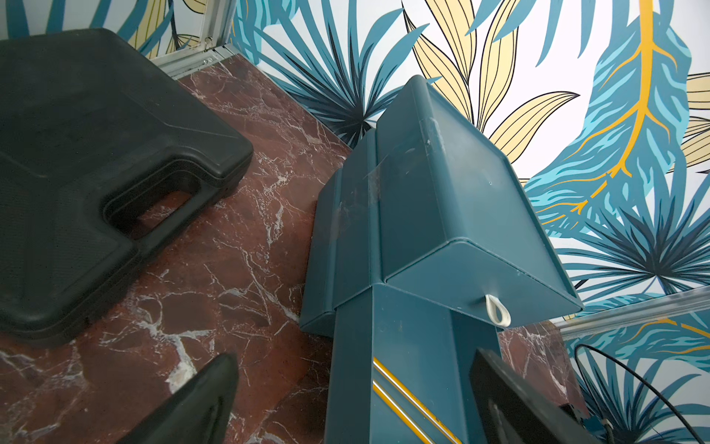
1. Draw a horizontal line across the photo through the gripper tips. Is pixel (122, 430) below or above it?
below
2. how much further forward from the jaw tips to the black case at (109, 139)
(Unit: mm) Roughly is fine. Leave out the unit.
152
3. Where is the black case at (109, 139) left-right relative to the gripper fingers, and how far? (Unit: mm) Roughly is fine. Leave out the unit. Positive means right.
-205
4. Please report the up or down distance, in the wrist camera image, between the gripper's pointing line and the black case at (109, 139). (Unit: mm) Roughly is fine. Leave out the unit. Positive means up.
51
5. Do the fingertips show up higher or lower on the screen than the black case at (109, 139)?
lower
